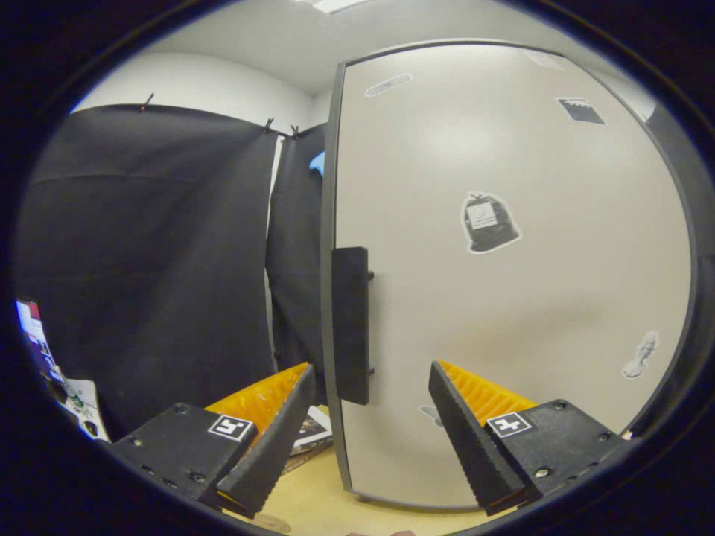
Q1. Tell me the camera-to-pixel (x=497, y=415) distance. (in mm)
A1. 67 mm

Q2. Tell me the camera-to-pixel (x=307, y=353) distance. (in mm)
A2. 754 mm

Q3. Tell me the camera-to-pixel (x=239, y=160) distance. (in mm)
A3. 791 mm

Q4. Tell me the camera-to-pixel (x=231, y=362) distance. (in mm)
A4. 696 mm

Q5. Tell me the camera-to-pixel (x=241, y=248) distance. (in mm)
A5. 772 mm

